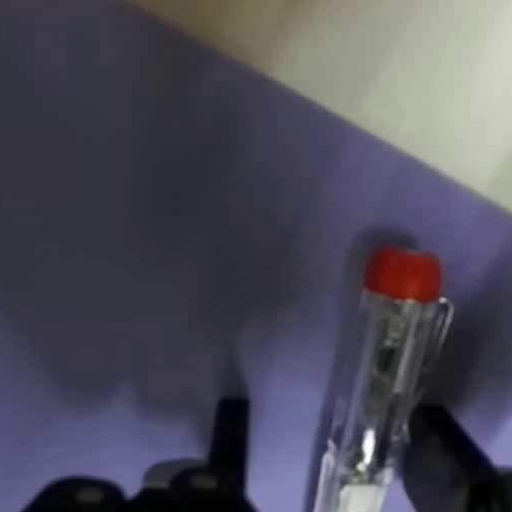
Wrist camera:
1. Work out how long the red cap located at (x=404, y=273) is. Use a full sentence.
The estimate for the length of the red cap located at (x=404, y=273) is 1.4 centimetres.
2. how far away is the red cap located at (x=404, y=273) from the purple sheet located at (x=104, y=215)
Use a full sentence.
The straight-line distance between the purple sheet located at (x=104, y=215) and the red cap located at (x=404, y=273) is 6.3 centimetres.
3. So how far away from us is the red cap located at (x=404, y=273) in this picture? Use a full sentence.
The distance from the camera to the red cap located at (x=404, y=273) is 14.5 centimetres.
